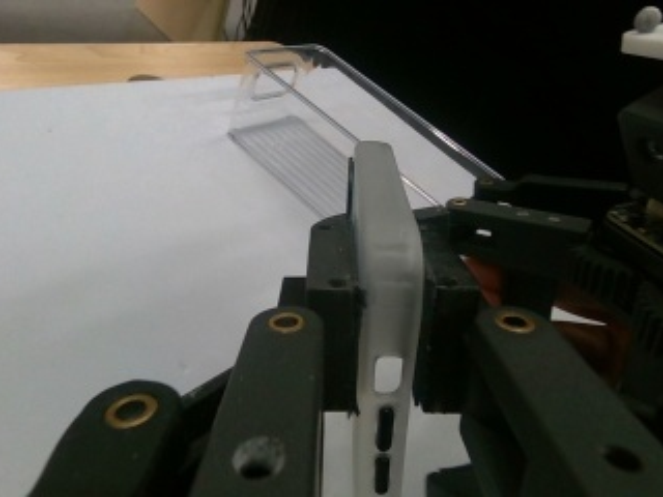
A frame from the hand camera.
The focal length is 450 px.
In three-dimensional space, how far apart are the point at (199, 278) and the point at (69, 373), in inches? Answer in a sentence.

It's about 3.4 inches.

The point at (13, 295): more than 4 inches from the lens or not? Write 1 for yes and 0 for no.

1

How far from the camera would you say the point at (69, 373) is, in inches? Answer in a sentence.

It's 8.0 inches away.

Tell which is farther away: the point at (17, 282) or the point at (137, 65). Answer in a sentence.

The more distant is the point at (137, 65).

Depth to the point at (199, 278), please. I need it in inches. Tell me briefly.

About 10.6 inches.

what depth is the point at (328, 179) at
I need it in inches. Tell me briefly.

About 15.5 inches.

Estimate how far from the lens the point at (390, 324) is. I need it in inches. Answer in a sentence.

The depth is 3.2 inches.

